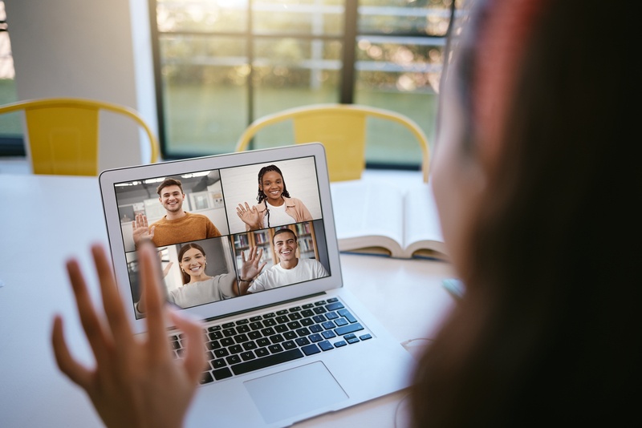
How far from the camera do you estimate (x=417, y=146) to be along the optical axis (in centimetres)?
450

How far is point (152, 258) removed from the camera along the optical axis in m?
0.38

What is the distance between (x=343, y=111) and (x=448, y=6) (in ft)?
4.89

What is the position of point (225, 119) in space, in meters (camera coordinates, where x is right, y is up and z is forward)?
(-1.10, 1.10, 5.63)

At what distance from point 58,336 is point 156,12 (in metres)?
2.57

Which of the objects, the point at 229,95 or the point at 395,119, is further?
the point at 229,95

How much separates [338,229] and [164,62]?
2.17 m

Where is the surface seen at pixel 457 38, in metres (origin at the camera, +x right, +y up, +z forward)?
(0.09, 0.12, 0.33)

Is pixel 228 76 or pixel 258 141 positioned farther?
pixel 228 76

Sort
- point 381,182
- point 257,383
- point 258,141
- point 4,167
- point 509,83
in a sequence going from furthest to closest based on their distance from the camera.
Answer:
point 258,141 > point 4,167 > point 381,182 > point 257,383 > point 509,83

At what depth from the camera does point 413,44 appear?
3713 millimetres

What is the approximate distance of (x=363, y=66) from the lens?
442 cm

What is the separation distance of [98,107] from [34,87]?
1.17 m

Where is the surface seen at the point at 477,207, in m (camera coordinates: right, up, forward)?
(0.10, 0.00, 0.31)

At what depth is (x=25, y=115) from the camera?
4.95 ft

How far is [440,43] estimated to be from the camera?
2.89 metres

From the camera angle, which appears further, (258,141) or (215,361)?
(258,141)

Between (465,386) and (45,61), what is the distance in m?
2.67

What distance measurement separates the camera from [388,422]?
0.60 metres

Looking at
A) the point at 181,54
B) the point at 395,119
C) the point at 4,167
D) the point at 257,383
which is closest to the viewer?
the point at 257,383

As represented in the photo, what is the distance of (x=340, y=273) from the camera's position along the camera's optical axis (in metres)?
0.86

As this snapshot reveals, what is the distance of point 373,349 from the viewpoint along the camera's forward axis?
709 millimetres

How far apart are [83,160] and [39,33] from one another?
1.22m
